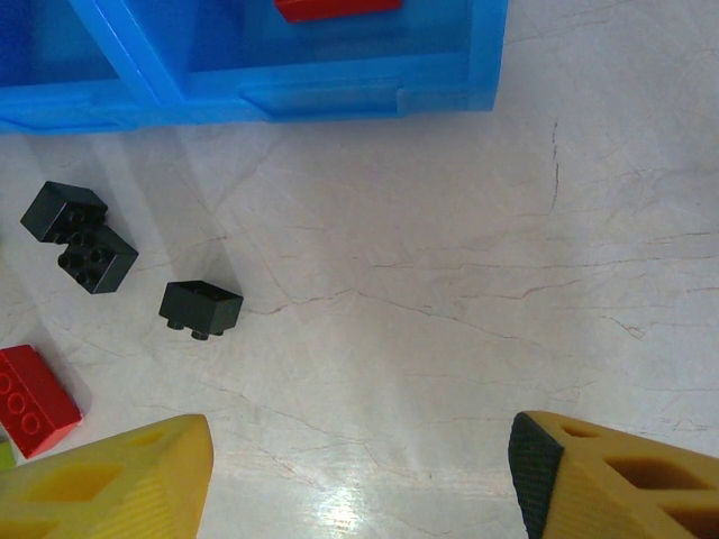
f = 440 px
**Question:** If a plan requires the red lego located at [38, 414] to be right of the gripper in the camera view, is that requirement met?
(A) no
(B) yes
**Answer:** (A)

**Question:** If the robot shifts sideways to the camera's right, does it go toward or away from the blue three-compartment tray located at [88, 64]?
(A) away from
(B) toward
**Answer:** (A)

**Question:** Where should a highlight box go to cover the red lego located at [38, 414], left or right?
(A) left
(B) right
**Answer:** (A)

